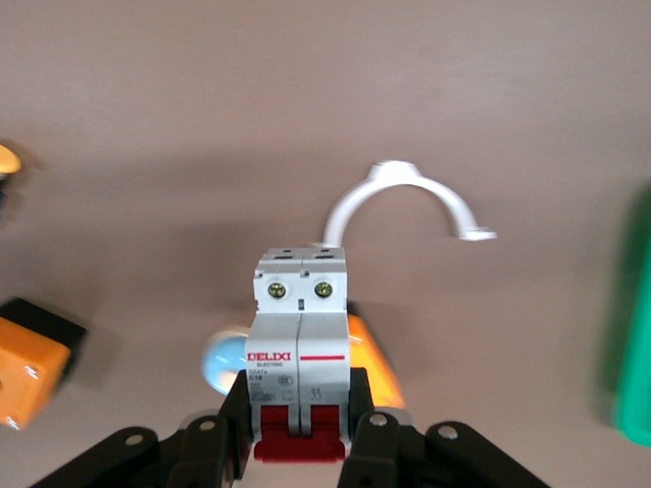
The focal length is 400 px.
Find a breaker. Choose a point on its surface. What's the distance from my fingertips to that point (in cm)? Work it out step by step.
Where the fingertips would meet: pixel (302, 388), depth ≈ 16.4 cm
Breaker: pixel (297, 343), depth ≈ 13.5 cm
Ahead = object depth − fingertip depth = 13.5 − 16.4 = -2.9 cm
Right of the fingertips ≈ 0.0 cm
Down from the fingertips ≈ -2.6 cm
Straight-line distance = √(ahead² + right² + down²) = √((-2.9)² + 0.0² + (-2.6)²) = 3.9 cm
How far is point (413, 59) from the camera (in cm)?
30.7
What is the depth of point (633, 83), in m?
0.309
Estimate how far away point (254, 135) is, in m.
0.326
